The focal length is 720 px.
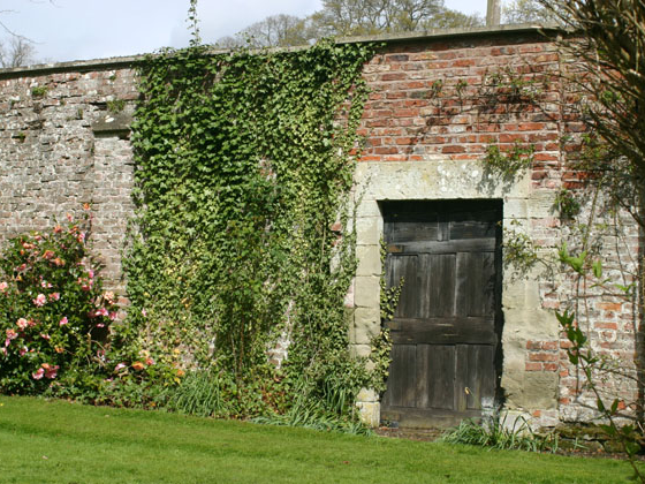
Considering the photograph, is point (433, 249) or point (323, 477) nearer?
point (323, 477)

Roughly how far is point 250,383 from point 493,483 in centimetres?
301

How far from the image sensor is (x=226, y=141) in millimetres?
7499

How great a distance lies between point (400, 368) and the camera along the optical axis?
6.99 metres

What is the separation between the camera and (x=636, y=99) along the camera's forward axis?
2711 mm

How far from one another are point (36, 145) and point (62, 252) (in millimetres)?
1521

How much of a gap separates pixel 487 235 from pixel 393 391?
1759 millimetres

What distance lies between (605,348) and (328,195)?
2915 mm

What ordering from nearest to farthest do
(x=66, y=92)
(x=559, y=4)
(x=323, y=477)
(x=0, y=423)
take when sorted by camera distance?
(x=559, y=4) → (x=323, y=477) → (x=0, y=423) → (x=66, y=92)

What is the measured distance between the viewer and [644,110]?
268cm

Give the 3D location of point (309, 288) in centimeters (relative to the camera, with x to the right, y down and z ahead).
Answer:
(-13, 46, 707)

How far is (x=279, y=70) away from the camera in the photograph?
739 centimetres

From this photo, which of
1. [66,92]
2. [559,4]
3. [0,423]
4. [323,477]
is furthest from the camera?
[66,92]

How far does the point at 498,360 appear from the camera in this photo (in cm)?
670

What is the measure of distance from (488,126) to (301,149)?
185 centimetres

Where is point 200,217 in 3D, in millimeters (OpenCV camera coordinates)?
(-1282, -261, 7553)

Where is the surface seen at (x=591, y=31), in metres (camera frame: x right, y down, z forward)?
(1.04, -0.81, 2.78)

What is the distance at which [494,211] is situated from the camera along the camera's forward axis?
6813 mm

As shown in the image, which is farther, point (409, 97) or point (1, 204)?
point (1, 204)

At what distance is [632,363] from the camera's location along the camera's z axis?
6.28m

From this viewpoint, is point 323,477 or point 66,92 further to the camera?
point 66,92

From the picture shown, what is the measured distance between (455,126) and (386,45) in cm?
107

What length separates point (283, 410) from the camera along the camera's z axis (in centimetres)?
696
